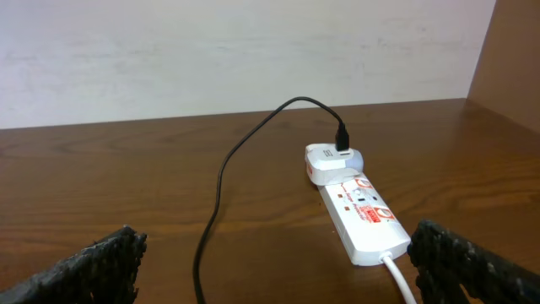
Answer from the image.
How wide do my fingers need to spread to hold the white adapter at <334, 165>? -> ~7.0 cm
camera to the white adapter at <334, 165> distance pls -> ~33.6 cm
